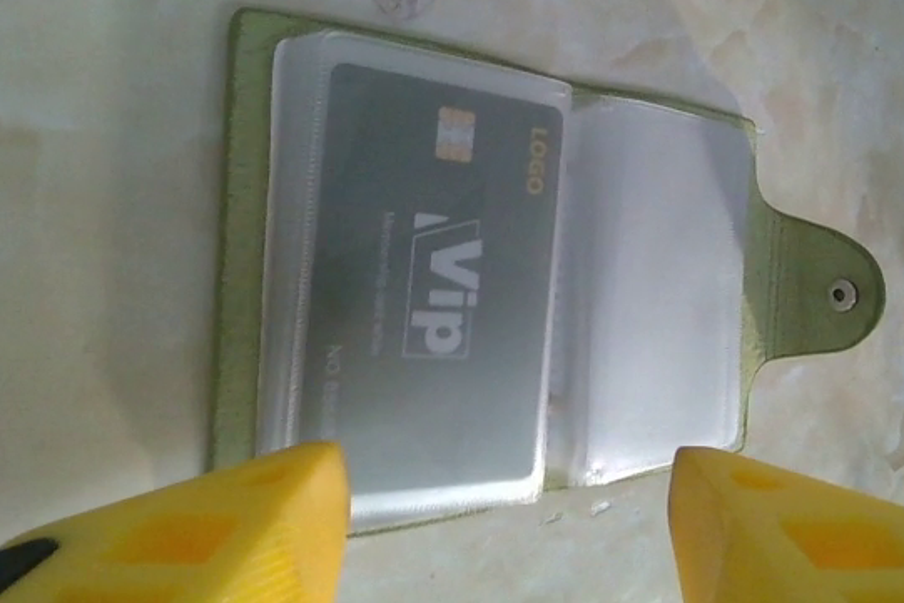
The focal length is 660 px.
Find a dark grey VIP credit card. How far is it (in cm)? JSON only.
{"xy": [431, 278], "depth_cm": 13.8}
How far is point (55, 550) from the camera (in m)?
0.062
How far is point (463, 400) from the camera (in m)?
0.142
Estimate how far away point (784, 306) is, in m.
0.209
